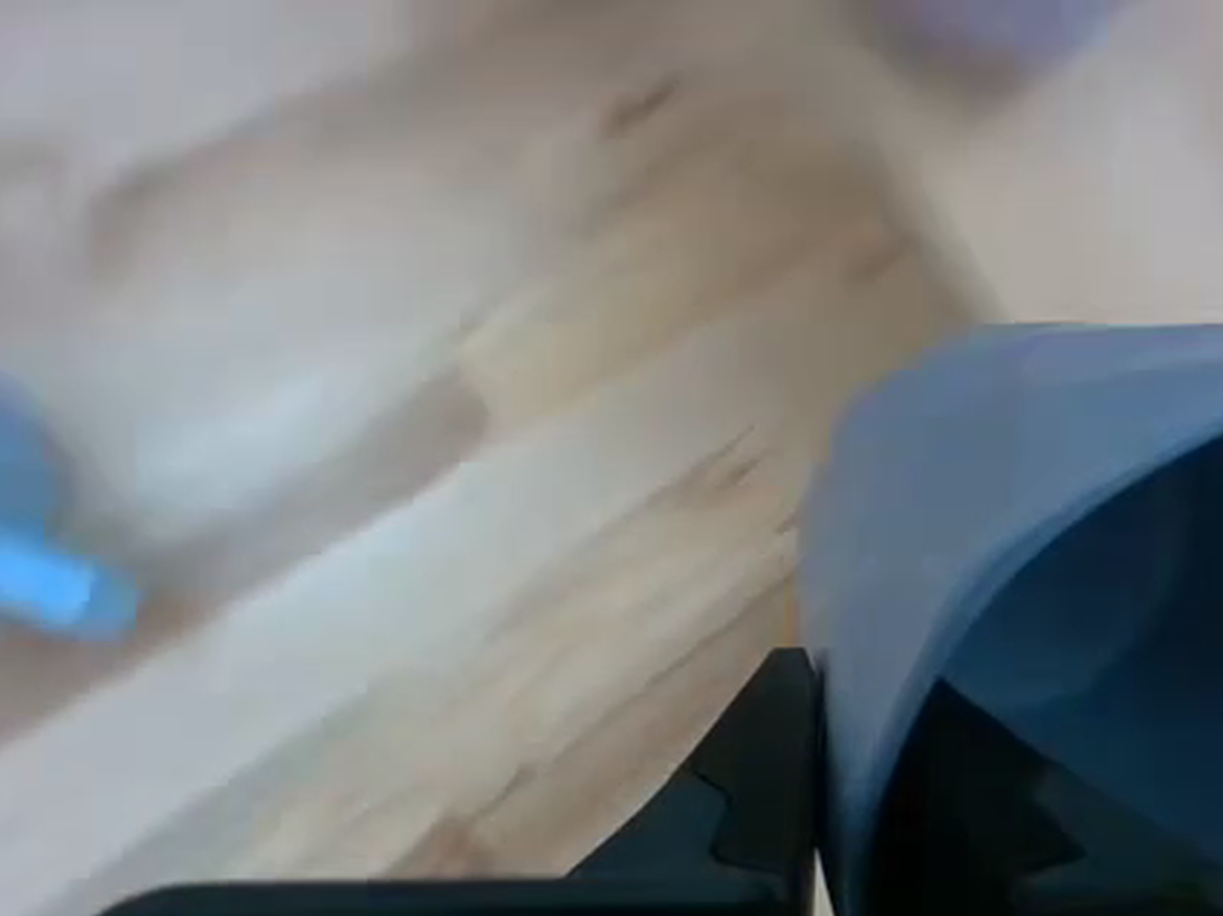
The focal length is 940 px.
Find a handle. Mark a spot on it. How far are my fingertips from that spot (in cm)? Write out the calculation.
Where the fingertips would meet: at (833, 693), depth ≈ 11.0 cm
Handle: at (47, 588), depth ≈ 20.6 cm
Ahead = object depth − fingertip depth = 20.6 − 11.0 = 9.6 cm
Right of the fingertips ≈ -16.6 cm
Down from the fingertips ≈ -0.6 cm
Total distance = √(ahead² + right² + down²) = √(9.6² + (-16.6)² + (-0.6)²) = 19.2 cm
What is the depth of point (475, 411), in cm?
32.1
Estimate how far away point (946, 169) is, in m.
0.222
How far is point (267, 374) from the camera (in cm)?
29.9
